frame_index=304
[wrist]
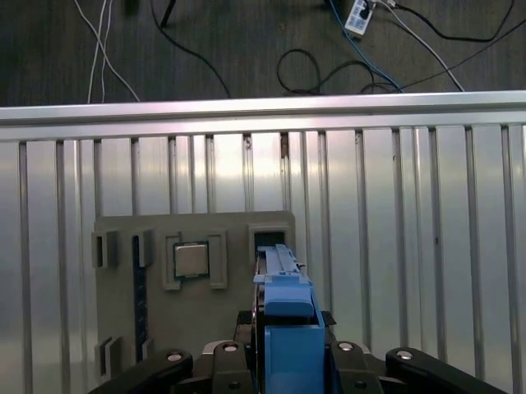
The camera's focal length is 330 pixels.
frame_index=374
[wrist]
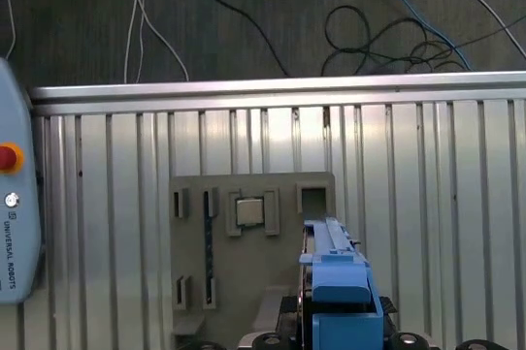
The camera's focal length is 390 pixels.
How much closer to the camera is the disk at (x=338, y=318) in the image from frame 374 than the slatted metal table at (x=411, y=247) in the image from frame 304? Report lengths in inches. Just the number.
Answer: 9.1
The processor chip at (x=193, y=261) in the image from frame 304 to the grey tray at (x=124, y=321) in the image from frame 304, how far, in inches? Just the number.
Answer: 3.8
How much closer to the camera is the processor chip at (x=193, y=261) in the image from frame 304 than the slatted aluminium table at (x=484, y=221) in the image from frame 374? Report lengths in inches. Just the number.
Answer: 6.6
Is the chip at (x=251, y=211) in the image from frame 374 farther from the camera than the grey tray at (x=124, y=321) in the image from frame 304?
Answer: Yes.
